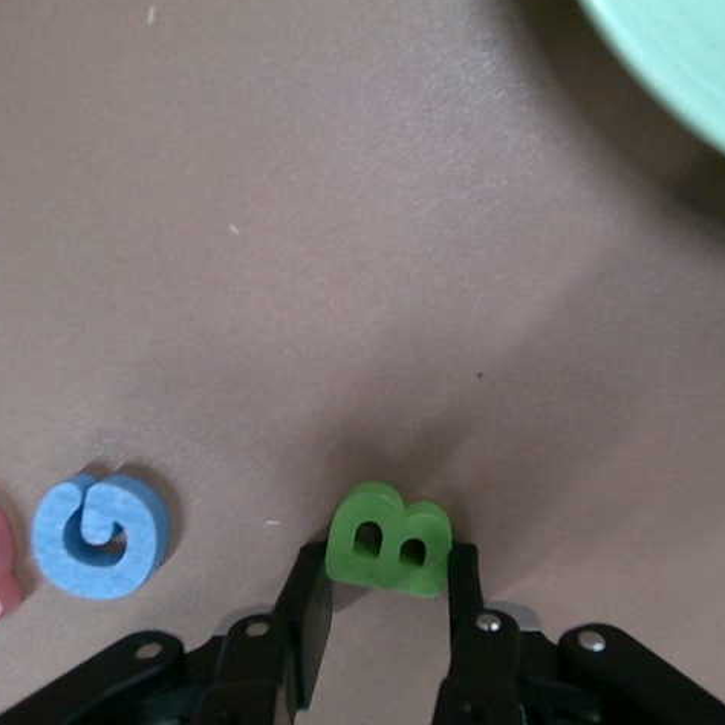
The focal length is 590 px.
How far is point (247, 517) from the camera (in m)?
0.155
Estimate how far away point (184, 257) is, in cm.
14.6
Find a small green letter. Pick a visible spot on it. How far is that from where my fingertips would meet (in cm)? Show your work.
Where the fingertips would meet: pixel (386, 575), depth ≈ 16.4 cm
Small green letter: pixel (386, 545), depth ≈ 14.7 cm
Forward = object depth − fingertip depth = 14.7 − 16.4 = -1.7 cm
Right of the fingertips ≈ 0.1 cm
Down from the fingertips ≈ -1.4 cm
Total distance = √(forward² + right² + down²) = √((-1.7)² + 0.1² + (-1.4)²) = 2.2 cm
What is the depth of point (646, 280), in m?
0.148
